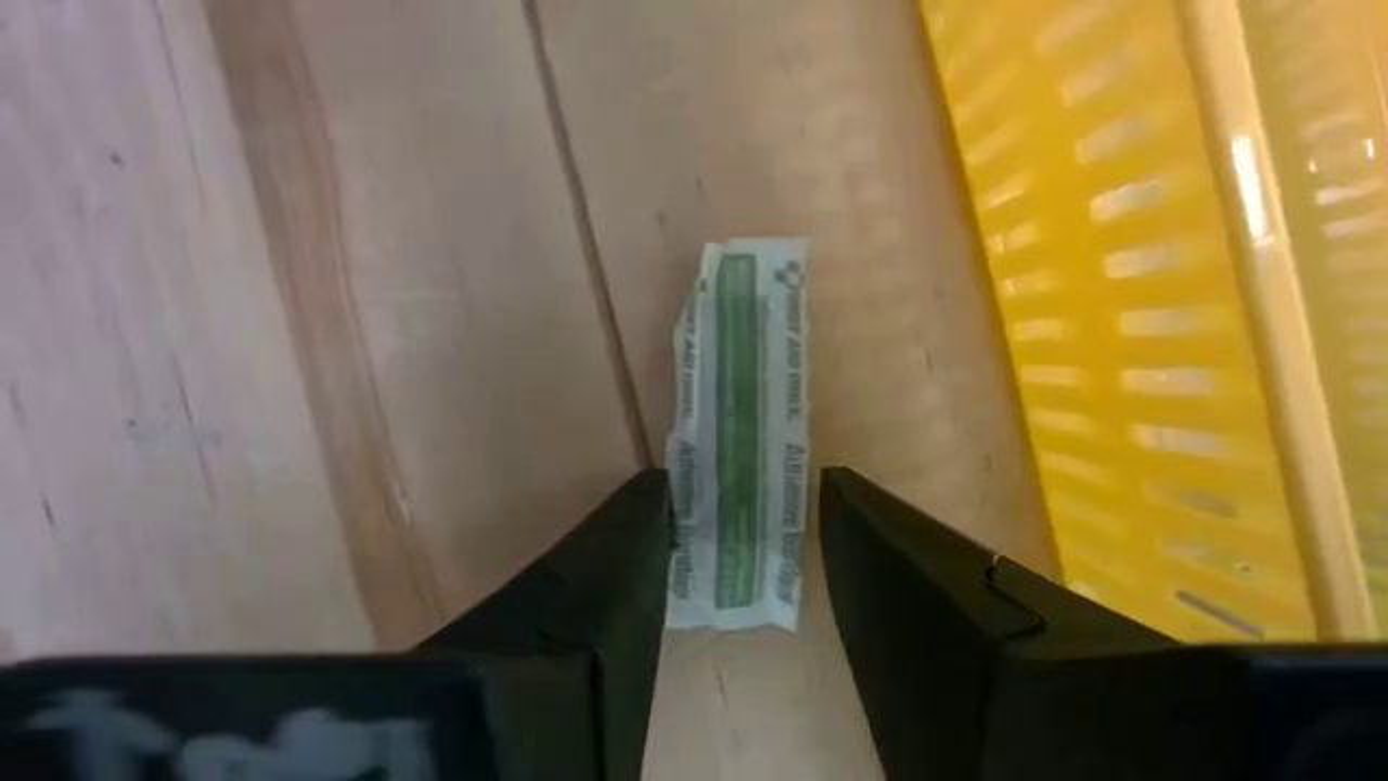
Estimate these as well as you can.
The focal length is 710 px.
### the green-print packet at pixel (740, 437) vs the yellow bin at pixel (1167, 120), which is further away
the green-print packet

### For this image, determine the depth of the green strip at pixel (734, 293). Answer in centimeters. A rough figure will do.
10 centimeters

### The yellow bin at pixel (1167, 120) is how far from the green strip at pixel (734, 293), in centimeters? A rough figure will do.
5 centimeters

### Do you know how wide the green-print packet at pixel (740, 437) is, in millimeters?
20 millimeters

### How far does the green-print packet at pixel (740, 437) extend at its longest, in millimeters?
56 millimeters

